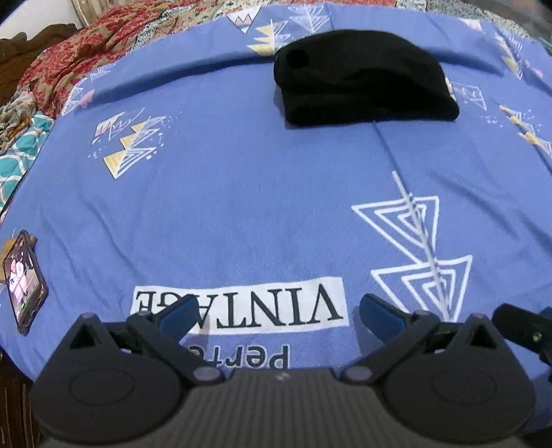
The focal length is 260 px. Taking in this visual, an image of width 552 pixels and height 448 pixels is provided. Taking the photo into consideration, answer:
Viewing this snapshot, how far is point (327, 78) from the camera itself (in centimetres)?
23.2

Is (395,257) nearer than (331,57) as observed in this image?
Yes

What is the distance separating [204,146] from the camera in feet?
0.877

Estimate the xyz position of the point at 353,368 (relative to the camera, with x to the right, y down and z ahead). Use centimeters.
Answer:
(1.9, 3.6, 6.1)

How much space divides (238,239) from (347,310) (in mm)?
97

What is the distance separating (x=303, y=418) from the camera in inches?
1.76

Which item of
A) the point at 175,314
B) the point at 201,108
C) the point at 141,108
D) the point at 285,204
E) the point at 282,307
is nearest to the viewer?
the point at 175,314

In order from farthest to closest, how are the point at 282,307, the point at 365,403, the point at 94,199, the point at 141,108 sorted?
the point at 141,108, the point at 94,199, the point at 282,307, the point at 365,403

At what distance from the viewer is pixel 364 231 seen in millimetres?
187

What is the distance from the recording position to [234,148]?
0.852 feet

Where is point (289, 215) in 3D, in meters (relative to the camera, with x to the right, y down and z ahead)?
(0.005, -0.017, 0.204)

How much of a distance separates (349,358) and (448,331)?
0.075 meters

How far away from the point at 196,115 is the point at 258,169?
0.159m

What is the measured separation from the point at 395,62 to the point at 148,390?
1.081 feet

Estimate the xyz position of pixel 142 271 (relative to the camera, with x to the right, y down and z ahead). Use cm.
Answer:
(-11.5, 2.8, 18.9)

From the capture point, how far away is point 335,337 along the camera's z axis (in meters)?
0.150

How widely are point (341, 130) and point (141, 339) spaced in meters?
0.263

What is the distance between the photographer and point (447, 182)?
194mm

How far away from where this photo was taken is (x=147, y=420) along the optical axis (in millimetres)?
39

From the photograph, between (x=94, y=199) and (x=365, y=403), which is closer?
(x=365, y=403)

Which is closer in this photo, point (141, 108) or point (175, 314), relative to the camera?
point (175, 314)

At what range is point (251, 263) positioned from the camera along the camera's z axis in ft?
0.608

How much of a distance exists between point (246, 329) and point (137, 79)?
1.814 feet
